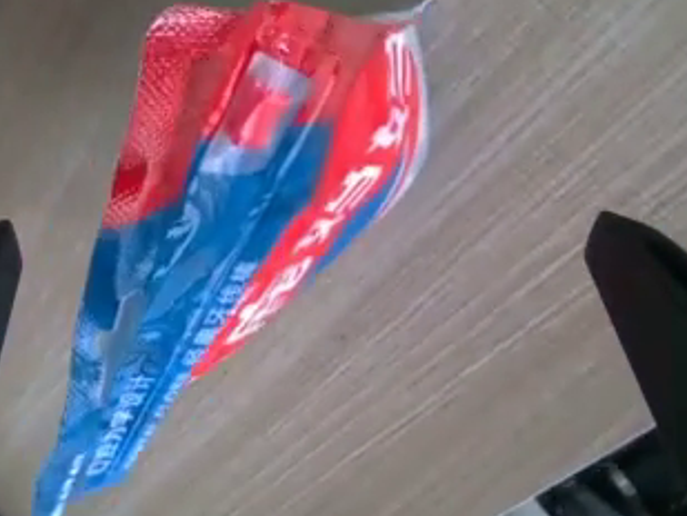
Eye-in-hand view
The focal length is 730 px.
[INFO] the point at (612, 83) observed depth: 9.8 inches
[INFO] closer one (the point at (419, 296), the point at (570, 25)): The point at (570, 25)
[INFO] depth at the point at (510, 223): 10.8 inches
[INFO] range to the point at (205, 227): 5.3 inches
[INFO] distance camera to the point at (559, 276): 10.9 inches
[INFO] camera-to-point at (121, 105) distance: 11.8 inches
